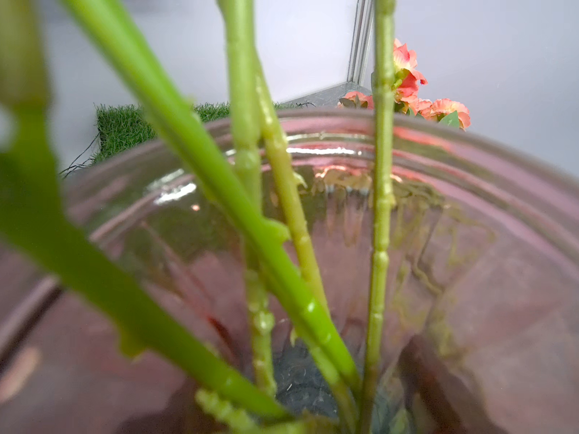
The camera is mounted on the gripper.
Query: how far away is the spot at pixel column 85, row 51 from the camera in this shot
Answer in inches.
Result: Roughly 14.5 in from the viewpoint.
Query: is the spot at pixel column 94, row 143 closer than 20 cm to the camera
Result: no
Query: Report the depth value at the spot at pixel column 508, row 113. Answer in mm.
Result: The spot at pixel column 508, row 113 sits about 463 mm away.
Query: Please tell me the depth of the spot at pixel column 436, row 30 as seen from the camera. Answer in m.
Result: Somewhere near 0.511 m.
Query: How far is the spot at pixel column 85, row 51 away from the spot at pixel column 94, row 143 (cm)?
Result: About 12.3 cm, straight-line.
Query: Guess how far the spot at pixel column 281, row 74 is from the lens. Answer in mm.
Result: Looks like 575 mm.
